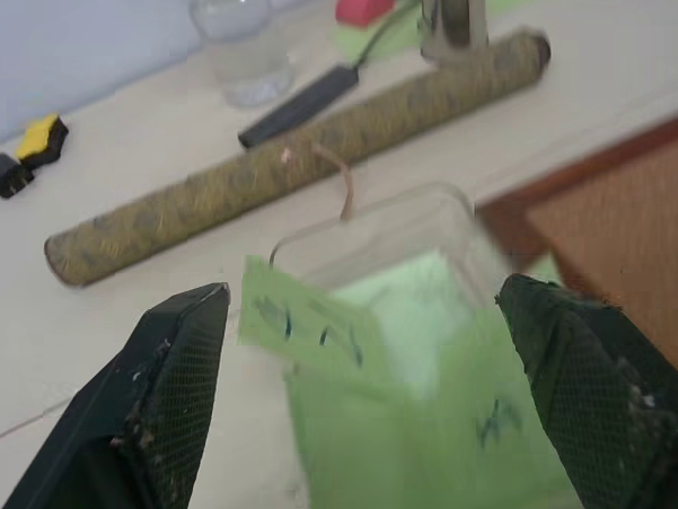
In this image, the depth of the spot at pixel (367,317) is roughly 0.24 metres.
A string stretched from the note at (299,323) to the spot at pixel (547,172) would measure 0.20 metres.
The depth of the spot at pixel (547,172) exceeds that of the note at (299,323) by 0.09 metres.
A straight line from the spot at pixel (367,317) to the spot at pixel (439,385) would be 0.05 metres long.
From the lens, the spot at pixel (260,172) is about 0.31 metres away.
